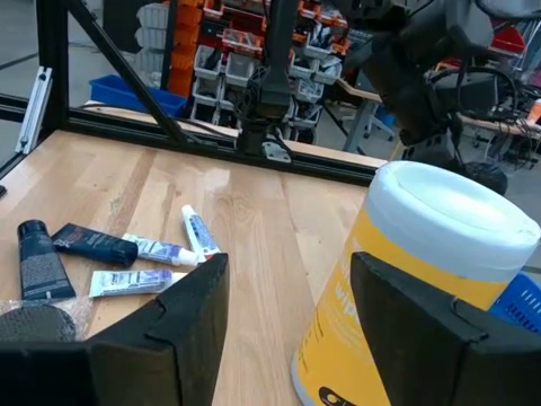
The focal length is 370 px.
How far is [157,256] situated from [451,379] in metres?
0.387

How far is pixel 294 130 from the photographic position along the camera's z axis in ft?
7.852

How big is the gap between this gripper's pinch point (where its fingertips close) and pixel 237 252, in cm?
37.9

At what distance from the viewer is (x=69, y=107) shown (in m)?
0.644

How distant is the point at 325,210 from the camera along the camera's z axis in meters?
0.646

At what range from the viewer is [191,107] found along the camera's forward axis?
242.0 centimetres

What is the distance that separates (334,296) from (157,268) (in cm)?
22.0

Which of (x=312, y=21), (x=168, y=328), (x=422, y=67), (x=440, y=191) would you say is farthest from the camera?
(x=312, y=21)

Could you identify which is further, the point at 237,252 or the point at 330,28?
the point at 330,28

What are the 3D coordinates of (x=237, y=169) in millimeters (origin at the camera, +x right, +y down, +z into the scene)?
(-64, -63, 694)

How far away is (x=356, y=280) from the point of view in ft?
0.341

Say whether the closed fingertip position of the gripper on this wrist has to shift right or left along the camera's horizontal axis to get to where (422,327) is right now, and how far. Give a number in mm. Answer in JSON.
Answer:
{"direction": "right", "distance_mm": 23}

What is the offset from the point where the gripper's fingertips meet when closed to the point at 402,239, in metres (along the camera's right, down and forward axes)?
(0.075, 0.003, 0.116)

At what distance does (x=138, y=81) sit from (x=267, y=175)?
0.938 ft

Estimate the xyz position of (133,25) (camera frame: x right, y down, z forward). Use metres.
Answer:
(-0.999, -1.291, 2.603)

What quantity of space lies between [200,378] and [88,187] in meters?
0.510

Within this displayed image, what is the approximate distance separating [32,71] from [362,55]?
363.4 cm

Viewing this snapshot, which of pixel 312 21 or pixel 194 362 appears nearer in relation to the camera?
pixel 194 362

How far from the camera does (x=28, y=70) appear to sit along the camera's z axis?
10.248 feet

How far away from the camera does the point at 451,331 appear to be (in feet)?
0.205

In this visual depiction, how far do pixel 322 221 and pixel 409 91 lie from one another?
0.839 ft

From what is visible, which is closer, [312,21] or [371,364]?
[371,364]

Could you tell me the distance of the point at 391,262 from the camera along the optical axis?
0.765 ft

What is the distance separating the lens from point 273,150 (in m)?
0.740

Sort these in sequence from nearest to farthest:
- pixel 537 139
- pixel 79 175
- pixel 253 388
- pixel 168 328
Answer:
pixel 168 328 < pixel 253 388 < pixel 79 175 < pixel 537 139

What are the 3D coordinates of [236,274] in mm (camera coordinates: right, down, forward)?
(-43, 88, 445)

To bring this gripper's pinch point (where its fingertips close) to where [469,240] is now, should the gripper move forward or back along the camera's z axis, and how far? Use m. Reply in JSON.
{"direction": "forward", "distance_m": 0.098}
